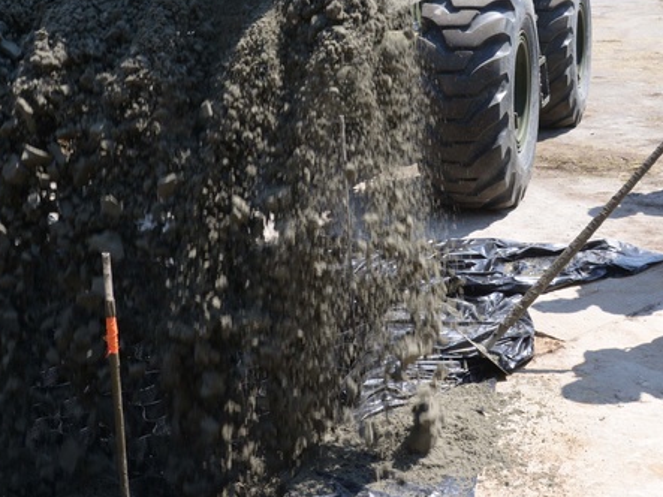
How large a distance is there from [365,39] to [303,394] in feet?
3.39

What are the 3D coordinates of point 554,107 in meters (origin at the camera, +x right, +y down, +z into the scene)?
(1.57, -1.00, 7.56)

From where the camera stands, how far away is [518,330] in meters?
4.22

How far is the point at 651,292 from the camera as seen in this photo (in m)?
4.80

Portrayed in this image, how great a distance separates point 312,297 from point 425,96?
2.87ft

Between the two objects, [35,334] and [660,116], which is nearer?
[35,334]

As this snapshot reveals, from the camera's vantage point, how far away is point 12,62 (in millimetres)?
3166

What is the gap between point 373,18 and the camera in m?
3.05

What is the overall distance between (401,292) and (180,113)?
893mm

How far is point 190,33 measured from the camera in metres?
3.11

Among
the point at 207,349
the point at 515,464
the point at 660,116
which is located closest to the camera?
the point at 207,349

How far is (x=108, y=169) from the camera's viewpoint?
2.97 meters

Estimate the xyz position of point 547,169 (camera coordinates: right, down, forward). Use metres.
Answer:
(1.36, -0.51, 6.82)

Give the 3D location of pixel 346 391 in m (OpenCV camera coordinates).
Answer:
(0.04, 0.43, 3.27)

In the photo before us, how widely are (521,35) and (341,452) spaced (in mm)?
3185

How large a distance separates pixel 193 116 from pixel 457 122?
2345 mm

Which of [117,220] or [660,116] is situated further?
[660,116]

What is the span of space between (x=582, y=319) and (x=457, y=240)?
89 centimetres

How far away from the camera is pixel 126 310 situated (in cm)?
300

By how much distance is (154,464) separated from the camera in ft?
10.8

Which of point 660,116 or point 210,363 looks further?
point 660,116

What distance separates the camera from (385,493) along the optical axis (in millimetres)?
3081

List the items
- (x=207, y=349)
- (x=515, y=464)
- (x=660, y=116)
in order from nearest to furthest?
1. (x=207, y=349)
2. (x=515, y=464)
3. (x=660, y=116)
